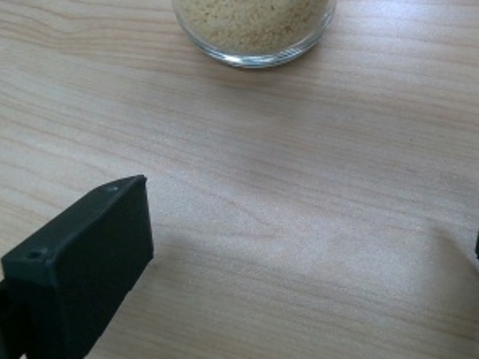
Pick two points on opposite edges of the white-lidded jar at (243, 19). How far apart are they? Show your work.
True span ≈ 5.3 cm
Opposite edges: (178, 19), (330, 19)
Span in the image = 330 − 178 = 152 px
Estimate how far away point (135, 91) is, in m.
0.129
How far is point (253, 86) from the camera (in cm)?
13.0
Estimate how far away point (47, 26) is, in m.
0.145
